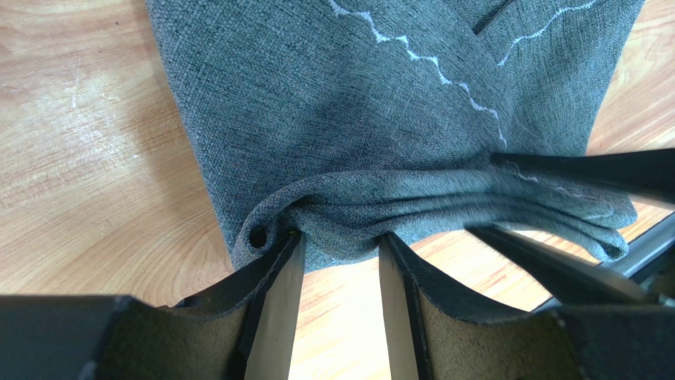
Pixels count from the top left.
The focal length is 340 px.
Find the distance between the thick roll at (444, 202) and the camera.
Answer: 0.153 meters
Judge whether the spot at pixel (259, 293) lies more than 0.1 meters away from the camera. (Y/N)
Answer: N
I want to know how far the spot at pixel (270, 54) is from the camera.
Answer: 0.121 meters
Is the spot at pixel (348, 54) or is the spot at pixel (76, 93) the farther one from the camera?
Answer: the spot at pixel (348, 54)
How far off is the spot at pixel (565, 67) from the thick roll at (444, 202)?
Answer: 0.100 meters
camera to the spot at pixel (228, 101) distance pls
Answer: 0.120 meters
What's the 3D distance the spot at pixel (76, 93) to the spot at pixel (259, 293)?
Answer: 0.088 meters
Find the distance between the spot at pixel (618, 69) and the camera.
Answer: 0.217 meters
